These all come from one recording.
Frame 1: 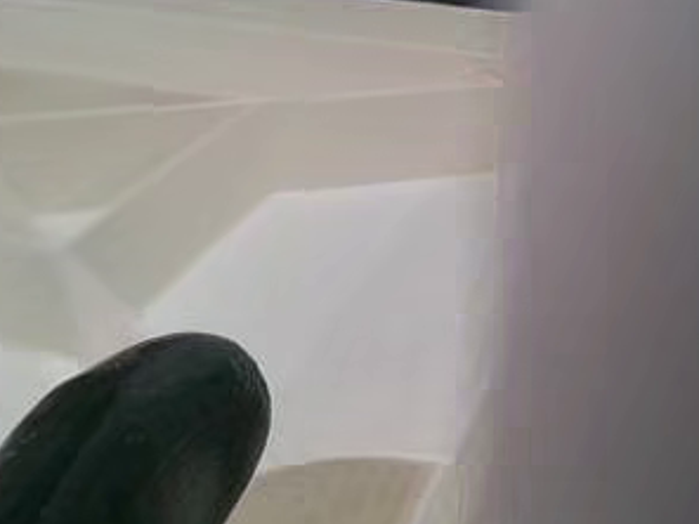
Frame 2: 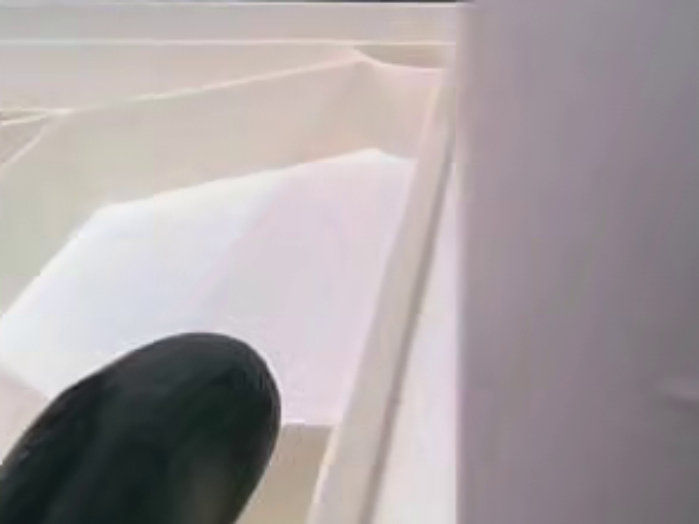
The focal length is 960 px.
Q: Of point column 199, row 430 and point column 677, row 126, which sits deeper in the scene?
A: point column 199, row 430
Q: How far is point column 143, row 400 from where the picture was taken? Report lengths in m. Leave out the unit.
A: 0.081
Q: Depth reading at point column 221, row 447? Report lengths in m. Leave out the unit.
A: 0.083
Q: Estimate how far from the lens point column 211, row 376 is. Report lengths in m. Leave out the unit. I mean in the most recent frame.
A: 0.088
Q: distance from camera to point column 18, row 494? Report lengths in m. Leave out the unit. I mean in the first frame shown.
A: 0.069
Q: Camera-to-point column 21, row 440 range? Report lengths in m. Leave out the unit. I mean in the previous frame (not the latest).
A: 0.077
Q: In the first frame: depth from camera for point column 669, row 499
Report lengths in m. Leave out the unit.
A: 0.069
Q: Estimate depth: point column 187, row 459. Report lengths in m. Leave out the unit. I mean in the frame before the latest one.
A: 0.081
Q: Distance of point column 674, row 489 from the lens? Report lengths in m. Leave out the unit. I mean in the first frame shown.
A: 0.068
